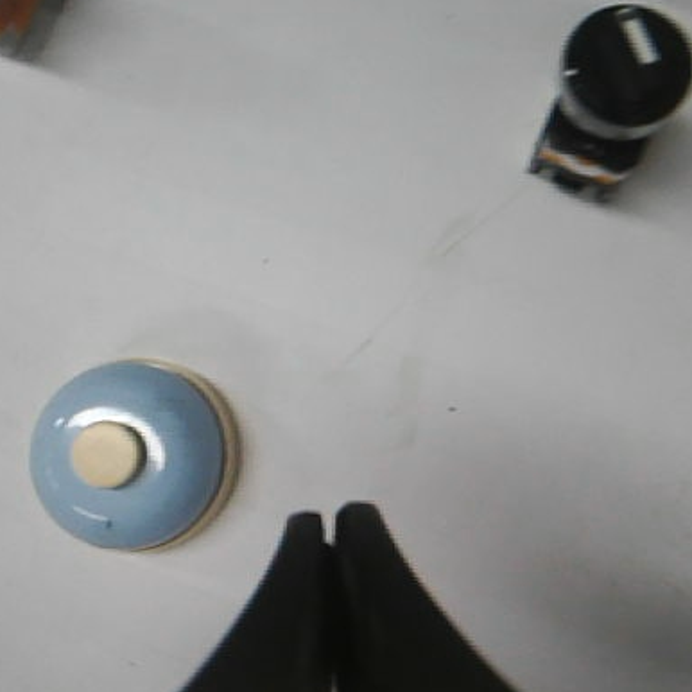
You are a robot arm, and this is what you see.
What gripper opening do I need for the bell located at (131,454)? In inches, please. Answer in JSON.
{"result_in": 2.5}
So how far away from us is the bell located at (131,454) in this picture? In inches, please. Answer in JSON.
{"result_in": 10.1}
